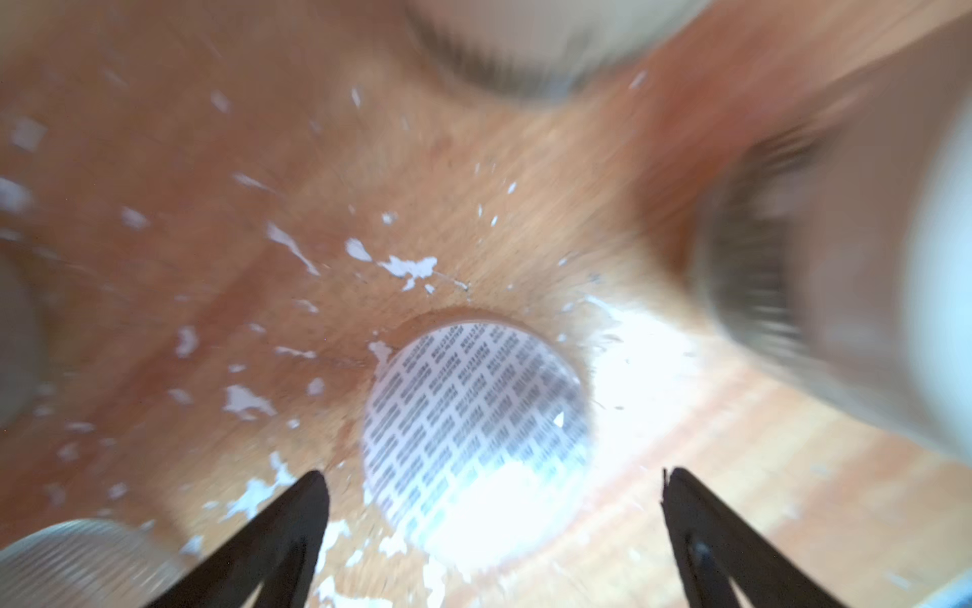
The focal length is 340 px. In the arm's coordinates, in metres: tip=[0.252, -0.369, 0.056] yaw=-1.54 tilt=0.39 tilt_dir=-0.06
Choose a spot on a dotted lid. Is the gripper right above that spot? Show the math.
Dotted lid: pixel (474, 421)
Where the gripper would land: (489, 437)
Error right in the image ≈ -0.006 m
Error up in the image ≈ 0.006 m
Image right, in the arm's axes = (cos(yaw), sin(yaw)) = (cos(-1.54), sin(-1.54)) = (0.031, -1.000)
Image up, in the arm's axes = (-sin(yaw), cos(yaw)) = (1.000, 0.031)
Move = error right * image right + error up * image up = -0.006 * (0.031, -1.000) + 0.006 * (1.000, 0.031) = (0.006, 0.006) m
New position = tip + move = (0.252, -0.369) + (0.006, 0.006) = (0.258, -0.363) m
Length of the move = sqrt(0.006^2 + 0.006^2) = 0.008 m
Lined up (within 0.02 m)? 0.008 < 0.02, so yes
